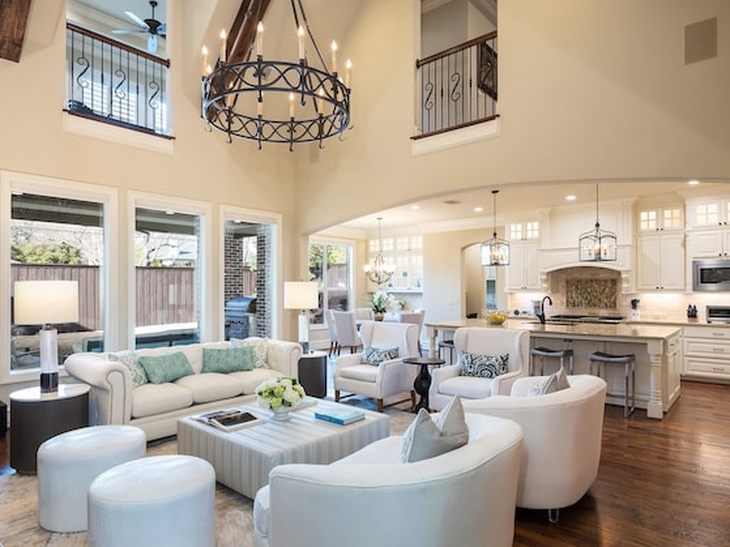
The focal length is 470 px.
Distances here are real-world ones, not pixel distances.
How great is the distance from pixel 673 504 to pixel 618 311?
18.8 ft

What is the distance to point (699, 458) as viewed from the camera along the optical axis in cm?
397

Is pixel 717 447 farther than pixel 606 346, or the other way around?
pixel 606 346

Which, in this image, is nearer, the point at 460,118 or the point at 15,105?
the point at 15,105

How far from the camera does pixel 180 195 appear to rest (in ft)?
19.9

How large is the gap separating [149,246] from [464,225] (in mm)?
6552

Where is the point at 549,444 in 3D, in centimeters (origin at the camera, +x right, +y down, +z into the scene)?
(105, 98, 272)

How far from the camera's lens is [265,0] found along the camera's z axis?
221 inches

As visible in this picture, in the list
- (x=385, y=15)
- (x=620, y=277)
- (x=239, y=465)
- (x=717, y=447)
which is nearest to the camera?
(x=239, y=465)

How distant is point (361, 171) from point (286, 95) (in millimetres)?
1720

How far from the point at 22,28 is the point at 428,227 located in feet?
26.4

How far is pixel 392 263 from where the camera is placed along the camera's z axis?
11.8 meters

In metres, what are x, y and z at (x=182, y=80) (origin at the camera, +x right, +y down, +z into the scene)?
(-2.34, -2.47, 5.98)

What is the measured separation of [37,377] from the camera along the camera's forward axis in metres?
4.88

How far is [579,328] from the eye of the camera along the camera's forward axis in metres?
5.94

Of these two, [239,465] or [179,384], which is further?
[179,384]

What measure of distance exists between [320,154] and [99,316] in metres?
3.74

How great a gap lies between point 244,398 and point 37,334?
2382 mm

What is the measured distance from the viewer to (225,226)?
662 centimetres

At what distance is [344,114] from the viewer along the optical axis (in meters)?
3.34

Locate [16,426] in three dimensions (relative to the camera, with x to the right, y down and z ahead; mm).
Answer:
(-2615, 1145, 3473)

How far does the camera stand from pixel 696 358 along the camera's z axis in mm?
7108

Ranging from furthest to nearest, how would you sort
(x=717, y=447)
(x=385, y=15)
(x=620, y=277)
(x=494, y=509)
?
(x=620, y=277) > (x=385, y=15) > (x=717, y=447) > (x=494, y=509)
